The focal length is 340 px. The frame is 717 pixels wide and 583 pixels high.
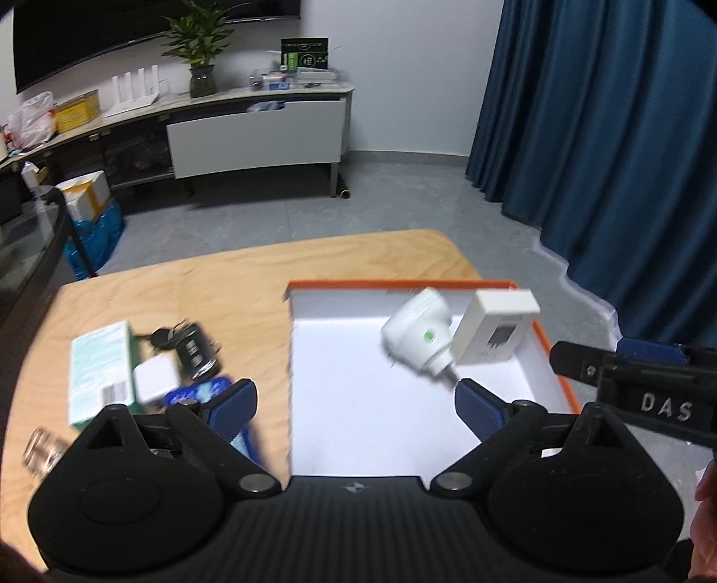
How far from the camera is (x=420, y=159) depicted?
1630 millimetres

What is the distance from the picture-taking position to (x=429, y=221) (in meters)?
1.259

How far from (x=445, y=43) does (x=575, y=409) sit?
1613mm

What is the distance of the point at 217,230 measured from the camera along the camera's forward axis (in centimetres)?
109.9

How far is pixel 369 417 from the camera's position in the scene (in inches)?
10.24

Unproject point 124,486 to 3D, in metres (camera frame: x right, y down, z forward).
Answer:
(-0.047, 0.036, 0.048)

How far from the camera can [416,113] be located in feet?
4.706

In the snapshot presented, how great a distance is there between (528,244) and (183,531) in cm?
140.4

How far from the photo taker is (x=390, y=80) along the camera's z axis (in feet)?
4.201

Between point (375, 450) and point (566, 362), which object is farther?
point (375, 450)

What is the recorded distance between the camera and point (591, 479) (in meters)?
0.050

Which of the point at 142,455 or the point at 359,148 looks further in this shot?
the point at 359,148

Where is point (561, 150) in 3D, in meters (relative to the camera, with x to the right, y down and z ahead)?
(0.805, -0.620, 1.039)

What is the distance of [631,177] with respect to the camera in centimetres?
73.1

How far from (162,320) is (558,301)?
1.111 m

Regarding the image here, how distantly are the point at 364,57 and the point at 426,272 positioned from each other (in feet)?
4.310

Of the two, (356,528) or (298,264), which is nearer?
(356,528)
